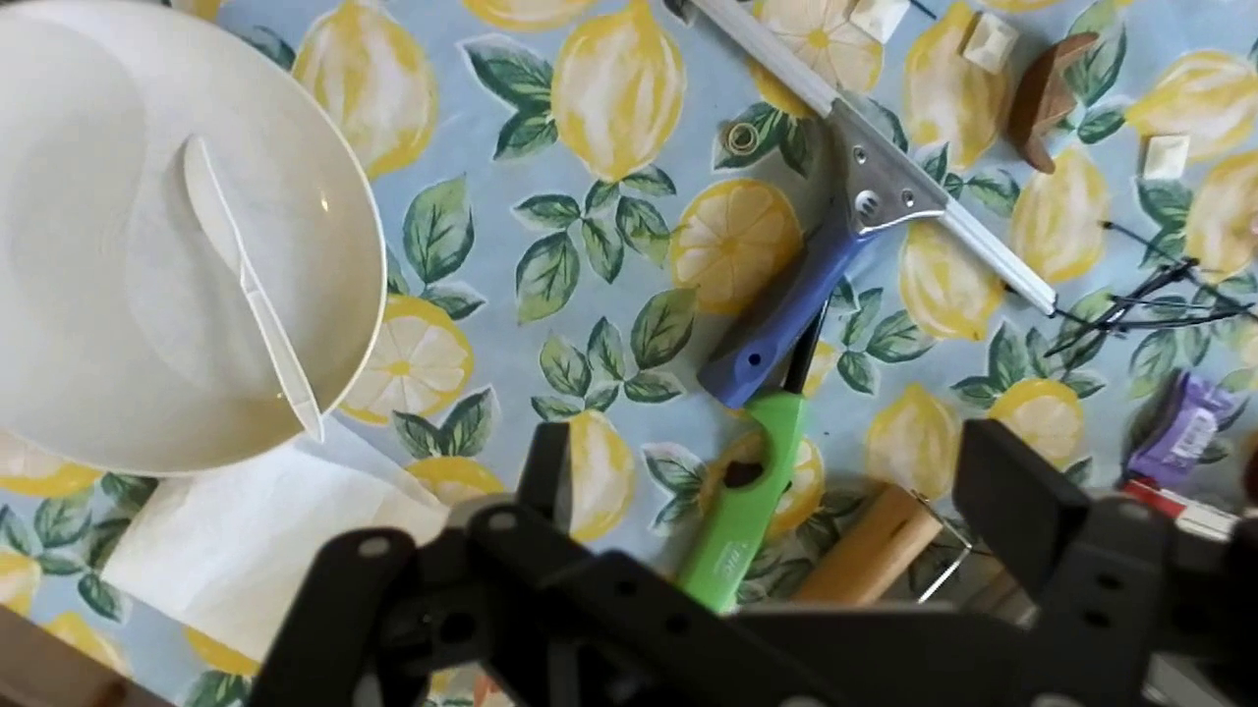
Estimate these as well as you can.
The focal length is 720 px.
(1) Moving the white plate at 138,376 which way, right or left, would make it less off-centre in the picture?
Options: right | left
Solution: right
(2) If the camera pans steadily, which direction, left or right, makes the white plate at 138,376 drop out of view soonest?
Options: left | right
Solution: right
(3) Which side of the wooden cylinder at 858,571 do I nudge, right or left, so it ends up closer to the middle of the image?
Options: right | left
Solution: right
(4) Sweeping your eyes across from the right edge, would the wooden cylinder at 858,571 be seen before or after the midpoint?
Options: after | before
Solution: before
